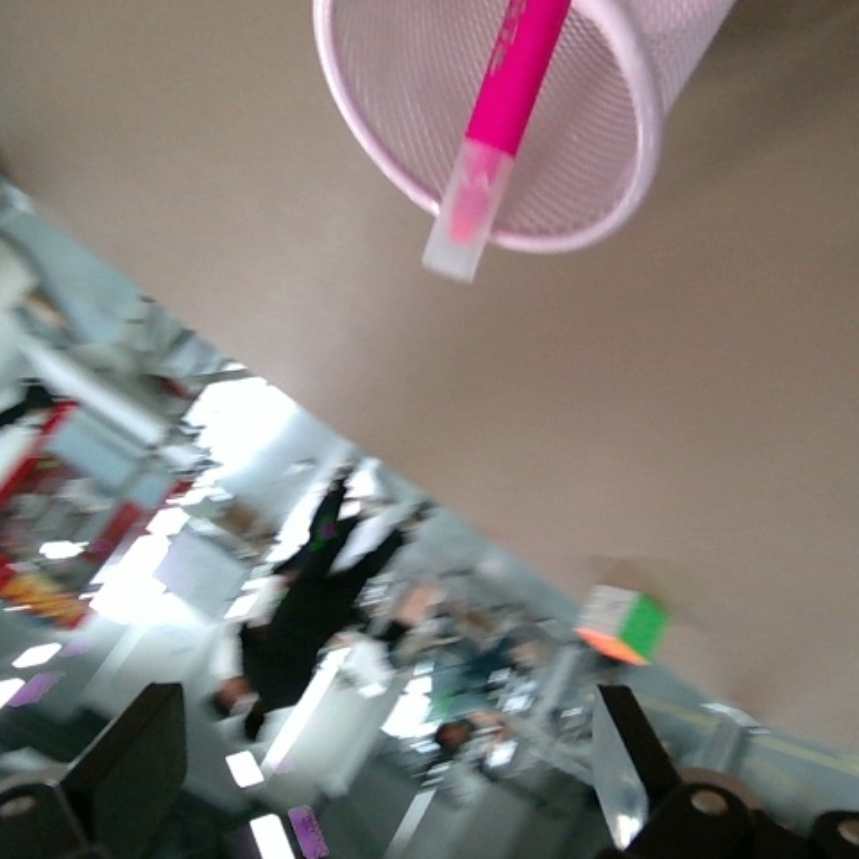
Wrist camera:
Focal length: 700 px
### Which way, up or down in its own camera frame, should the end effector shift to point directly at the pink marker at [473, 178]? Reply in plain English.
Looks like up.

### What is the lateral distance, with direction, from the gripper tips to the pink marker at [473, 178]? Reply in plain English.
1.8 centimetres right to line up with the pink marker at [473, 178].

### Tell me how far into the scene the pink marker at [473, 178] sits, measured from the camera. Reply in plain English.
Maybe 15.4 centimetres.

